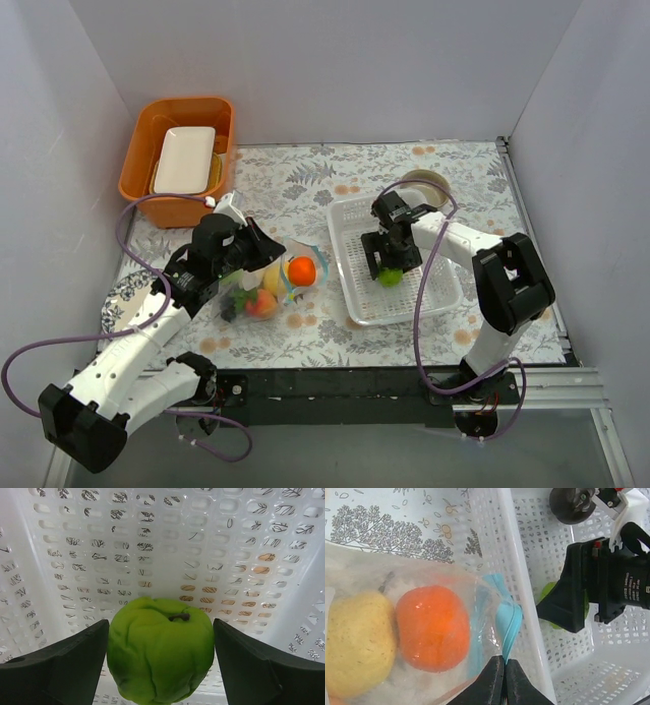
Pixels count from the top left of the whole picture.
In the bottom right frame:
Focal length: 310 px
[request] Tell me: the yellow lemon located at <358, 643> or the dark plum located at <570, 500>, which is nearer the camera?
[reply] The yellow lemon, it seems.
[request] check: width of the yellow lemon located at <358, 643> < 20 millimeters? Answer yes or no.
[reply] no
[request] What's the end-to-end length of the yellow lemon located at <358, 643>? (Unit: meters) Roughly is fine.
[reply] Best guess, 0.08 meters.
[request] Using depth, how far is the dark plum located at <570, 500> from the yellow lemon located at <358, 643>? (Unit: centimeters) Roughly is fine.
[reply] Just about 33 centimeters.
